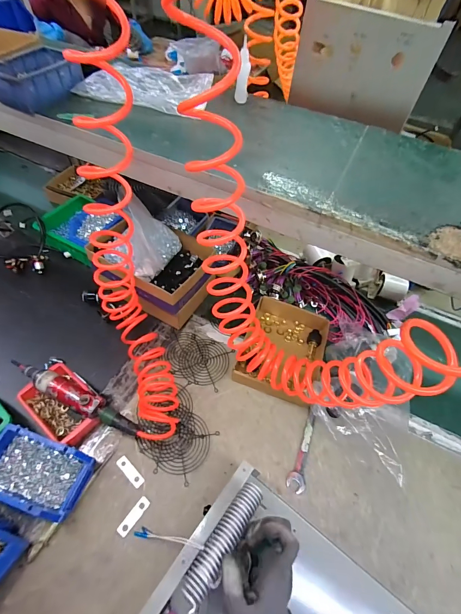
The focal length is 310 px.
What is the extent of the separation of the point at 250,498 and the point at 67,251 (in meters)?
0.76

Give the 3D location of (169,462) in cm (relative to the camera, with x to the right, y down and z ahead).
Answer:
(-11.5, 29.5, 57.6)

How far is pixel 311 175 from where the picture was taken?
0.47m

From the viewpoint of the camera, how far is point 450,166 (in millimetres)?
502

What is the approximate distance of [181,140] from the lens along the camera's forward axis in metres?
0.57

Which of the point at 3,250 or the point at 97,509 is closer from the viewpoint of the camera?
the point at 97,509

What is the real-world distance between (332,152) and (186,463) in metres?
0.61

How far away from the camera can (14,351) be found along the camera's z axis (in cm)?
69.5

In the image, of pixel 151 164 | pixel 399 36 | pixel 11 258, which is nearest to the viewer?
pixel 151 164

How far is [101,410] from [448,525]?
656mm

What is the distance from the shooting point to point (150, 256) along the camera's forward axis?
63.9cm

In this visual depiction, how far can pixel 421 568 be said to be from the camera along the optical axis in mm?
510

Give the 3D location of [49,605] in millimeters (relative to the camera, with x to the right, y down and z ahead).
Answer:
(-275, 454, 463)

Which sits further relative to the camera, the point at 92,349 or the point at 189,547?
the point at 92,349

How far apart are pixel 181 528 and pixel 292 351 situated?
0.41m

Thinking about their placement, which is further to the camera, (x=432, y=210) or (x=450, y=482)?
(x=450, y=482)

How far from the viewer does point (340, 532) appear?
532 millimetres

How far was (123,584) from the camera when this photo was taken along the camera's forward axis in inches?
18.85

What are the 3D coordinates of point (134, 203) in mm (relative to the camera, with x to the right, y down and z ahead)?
(-220, -239, 702)

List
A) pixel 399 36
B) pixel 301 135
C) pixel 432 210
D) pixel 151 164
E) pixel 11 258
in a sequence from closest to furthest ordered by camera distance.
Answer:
1. pixel 432 210
2. pixel 151 164
3. pixel 301 135
4. pixel 399 36
5. pixel 11 258

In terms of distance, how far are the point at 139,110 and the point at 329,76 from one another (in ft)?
1.62

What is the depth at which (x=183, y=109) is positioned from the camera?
307 millimetres

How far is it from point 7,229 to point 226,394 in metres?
0.79
